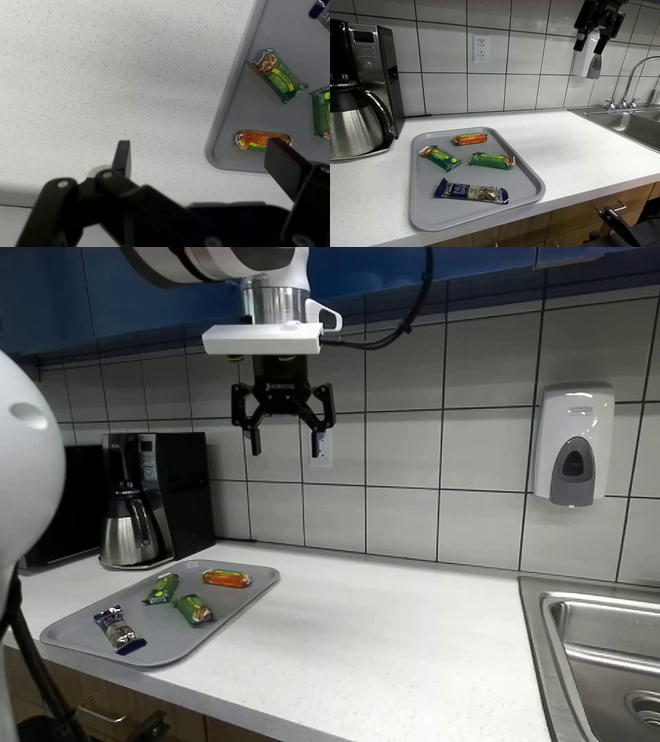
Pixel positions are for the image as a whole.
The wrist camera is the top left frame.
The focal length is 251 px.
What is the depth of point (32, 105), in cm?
49.4
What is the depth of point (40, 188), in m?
0.61
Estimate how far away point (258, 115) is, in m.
0.53
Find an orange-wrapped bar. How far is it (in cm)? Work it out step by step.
Position in the image: (252, 140)
Edges: (262, 152), (264, 131)
Size in pixels = √((264 - 262)² + (152 - 131)²) = 21 px
Actual size ≈ 4.5 cm
Distance from the camera = focal length · actual size / size in pixels = 251 · 4.5 / 21 = 53.8 cm
